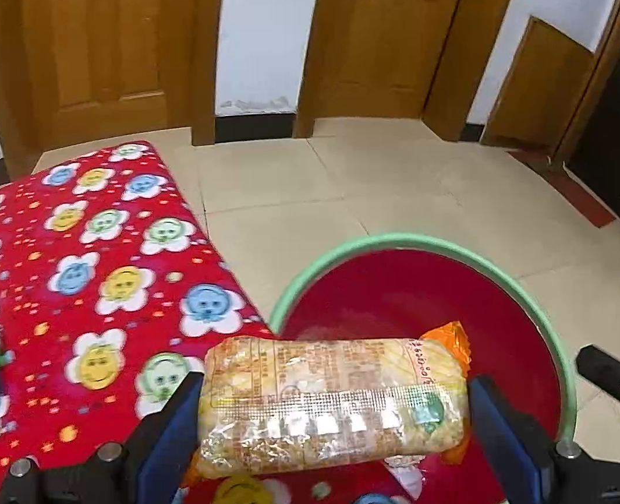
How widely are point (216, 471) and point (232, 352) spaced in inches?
1.49

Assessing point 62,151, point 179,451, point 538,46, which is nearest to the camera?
point 179,451

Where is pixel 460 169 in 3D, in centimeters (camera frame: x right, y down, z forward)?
(73.4, -42.2, 163.5)

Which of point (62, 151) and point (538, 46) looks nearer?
point (62, 151)

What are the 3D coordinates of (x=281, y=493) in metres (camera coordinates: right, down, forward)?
(-0.015, 0.103, 0.129)

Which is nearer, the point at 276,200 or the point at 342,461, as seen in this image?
the point at 342,461

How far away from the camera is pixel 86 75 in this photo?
119.5cm

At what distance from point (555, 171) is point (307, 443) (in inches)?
99.48

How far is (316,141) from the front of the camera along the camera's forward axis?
1.59m

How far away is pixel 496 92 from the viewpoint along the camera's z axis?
1699 millimetres

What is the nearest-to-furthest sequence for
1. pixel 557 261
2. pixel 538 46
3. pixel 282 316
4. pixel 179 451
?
pixel 179 451 → pixel 282 316 → pixel 557 261 → pixel 538 46

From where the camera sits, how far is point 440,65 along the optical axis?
5.750ft

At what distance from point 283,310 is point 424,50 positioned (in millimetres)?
1947

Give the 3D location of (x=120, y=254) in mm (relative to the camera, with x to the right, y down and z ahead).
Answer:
(-129, -1, 220)

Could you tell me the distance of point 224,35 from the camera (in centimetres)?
114.7

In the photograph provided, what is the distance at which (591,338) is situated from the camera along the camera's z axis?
945 mm

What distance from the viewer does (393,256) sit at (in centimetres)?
31.1

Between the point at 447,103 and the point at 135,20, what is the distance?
5.415ft

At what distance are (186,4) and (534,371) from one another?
1.60m

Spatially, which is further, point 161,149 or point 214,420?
point 161,149

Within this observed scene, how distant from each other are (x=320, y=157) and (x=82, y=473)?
1.50 m

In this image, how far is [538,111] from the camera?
1831mm

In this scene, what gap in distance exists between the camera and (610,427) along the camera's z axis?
683 mm
